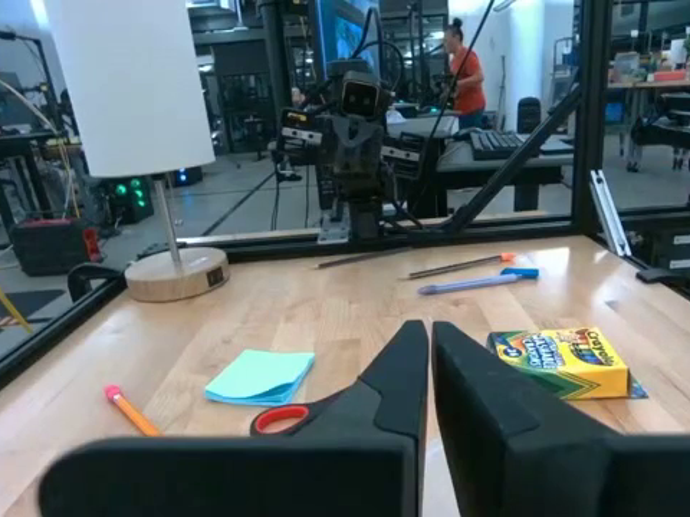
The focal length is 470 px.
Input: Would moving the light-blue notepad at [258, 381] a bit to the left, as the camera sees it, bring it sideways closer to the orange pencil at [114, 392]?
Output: Yes
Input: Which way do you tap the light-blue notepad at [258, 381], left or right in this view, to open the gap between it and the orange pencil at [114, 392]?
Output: Right
